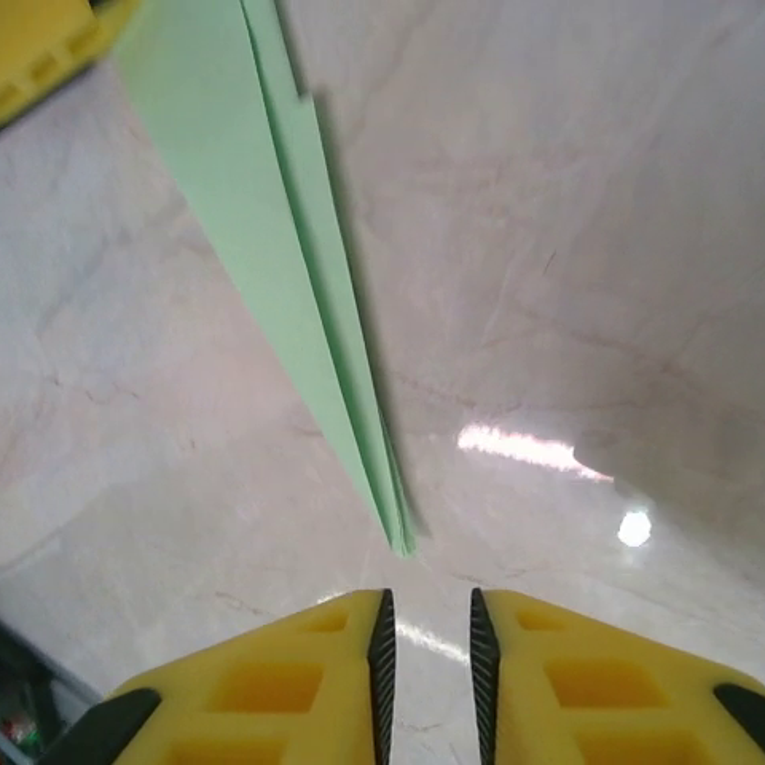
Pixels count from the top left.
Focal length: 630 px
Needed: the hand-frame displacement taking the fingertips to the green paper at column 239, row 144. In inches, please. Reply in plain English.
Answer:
Roughly 1.7 inches left, 2.3 inches up and 3.1 inches forward.
